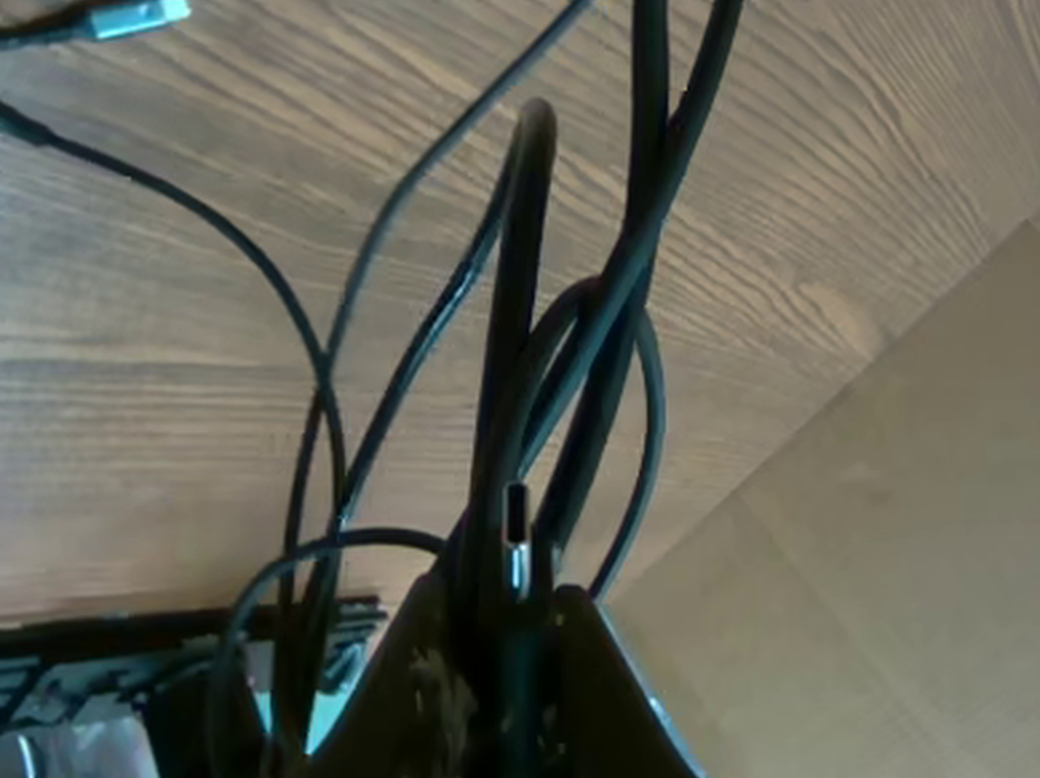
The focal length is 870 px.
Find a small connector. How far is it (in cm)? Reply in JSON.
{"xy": [126, 17], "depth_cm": 26.4}
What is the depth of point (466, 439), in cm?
55.4
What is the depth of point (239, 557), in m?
0.517
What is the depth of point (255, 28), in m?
0.289
